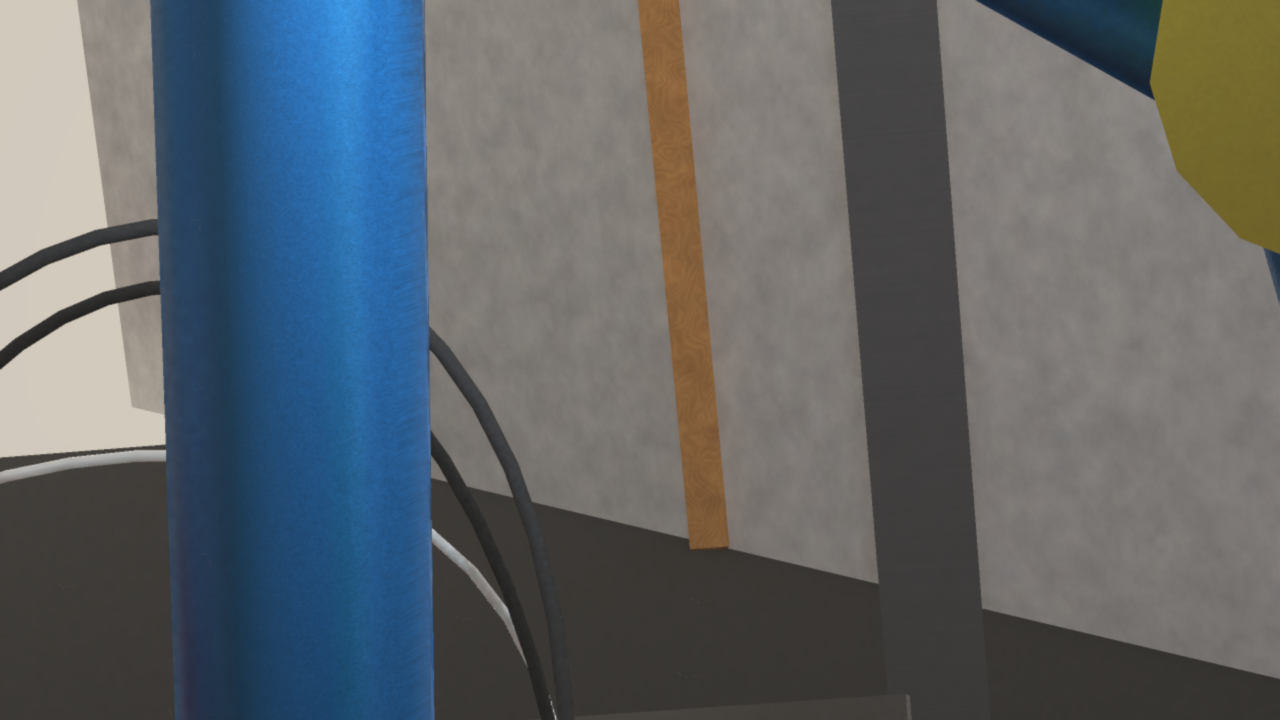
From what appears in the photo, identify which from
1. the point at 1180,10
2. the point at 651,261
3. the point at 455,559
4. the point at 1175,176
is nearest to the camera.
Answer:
the point at 1180,10

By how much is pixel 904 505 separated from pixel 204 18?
226.0 centimetres

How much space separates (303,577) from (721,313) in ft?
11.497

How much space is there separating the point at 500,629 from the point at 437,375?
99.5cm

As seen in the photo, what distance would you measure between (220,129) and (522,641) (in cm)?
42.5

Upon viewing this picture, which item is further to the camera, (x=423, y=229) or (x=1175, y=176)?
(x=1175, y=176)

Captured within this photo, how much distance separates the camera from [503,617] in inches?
47.01

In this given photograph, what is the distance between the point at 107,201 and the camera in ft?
19.470

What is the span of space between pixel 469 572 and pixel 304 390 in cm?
37.0

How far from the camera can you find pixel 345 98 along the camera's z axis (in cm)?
81.0

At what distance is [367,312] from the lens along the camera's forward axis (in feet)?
2.717

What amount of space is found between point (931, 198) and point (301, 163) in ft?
7.136

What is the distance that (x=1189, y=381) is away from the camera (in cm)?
358.6

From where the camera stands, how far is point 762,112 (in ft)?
13.642

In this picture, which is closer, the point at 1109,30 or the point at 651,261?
the point at 1109,30

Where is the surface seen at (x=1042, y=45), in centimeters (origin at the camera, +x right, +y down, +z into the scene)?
(53.1, -41.5, 367.6)

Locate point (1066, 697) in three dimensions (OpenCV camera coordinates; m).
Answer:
(0.546, 0.432, 3.571)

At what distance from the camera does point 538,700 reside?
1.198m

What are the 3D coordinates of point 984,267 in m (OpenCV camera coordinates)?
(0.475, -0.128, 3.845)

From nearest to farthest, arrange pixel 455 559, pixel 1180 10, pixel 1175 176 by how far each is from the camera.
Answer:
pixel 1180 10
pixel 455 559
pixel 1175 176

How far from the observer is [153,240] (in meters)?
5.801

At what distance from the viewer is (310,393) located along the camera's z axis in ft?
2.708

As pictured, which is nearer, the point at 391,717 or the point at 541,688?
the point at 391,717
